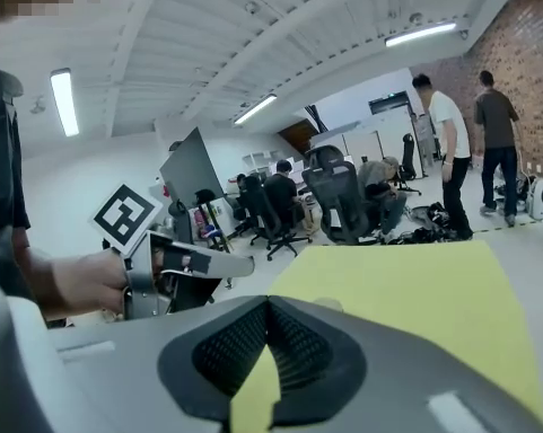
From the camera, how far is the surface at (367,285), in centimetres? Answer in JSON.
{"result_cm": 36.2}
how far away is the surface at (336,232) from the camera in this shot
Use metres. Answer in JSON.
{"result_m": 1.410}
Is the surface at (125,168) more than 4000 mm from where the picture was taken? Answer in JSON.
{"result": false}
